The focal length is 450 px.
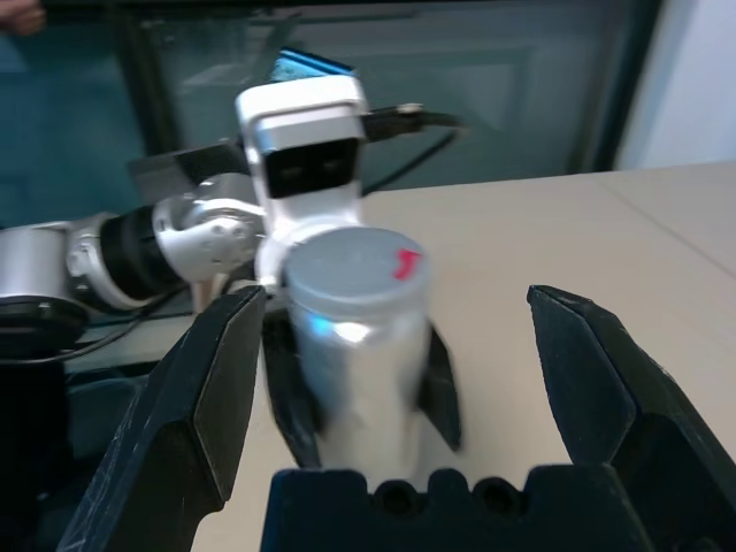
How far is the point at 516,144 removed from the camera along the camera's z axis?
59.00 inches

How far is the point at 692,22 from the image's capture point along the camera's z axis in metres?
1.26

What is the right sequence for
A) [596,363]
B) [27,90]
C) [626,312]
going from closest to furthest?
[596,363]
[626,312]
[27,90]

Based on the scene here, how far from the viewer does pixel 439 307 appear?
480 mm

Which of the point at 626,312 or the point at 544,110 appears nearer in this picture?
the point at 626,312

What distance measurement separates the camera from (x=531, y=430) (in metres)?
0.35

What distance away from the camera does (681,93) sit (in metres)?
1.37

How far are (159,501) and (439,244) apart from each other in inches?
21.53

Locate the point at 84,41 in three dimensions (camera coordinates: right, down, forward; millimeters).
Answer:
(-704, -595, 1144)

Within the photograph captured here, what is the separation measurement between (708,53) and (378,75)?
960 mm

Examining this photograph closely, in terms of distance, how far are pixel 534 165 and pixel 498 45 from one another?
1.444ft

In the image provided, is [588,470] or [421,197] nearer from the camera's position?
[588,470]

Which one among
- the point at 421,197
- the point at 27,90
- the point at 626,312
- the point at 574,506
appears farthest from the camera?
the point at 27,90

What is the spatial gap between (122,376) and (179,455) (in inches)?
63.82

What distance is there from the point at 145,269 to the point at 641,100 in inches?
65.39

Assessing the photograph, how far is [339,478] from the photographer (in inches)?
2.46

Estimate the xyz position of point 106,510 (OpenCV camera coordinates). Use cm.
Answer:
(-3.5, 3.3, 6.3)

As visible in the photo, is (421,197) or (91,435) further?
(91,435)

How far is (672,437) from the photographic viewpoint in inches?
2.85

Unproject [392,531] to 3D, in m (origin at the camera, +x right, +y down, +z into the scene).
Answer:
(0.004, 0.032, 0.056)

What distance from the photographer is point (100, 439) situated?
50.44 inches

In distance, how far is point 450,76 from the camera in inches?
52.10

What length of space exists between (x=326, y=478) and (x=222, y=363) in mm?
39
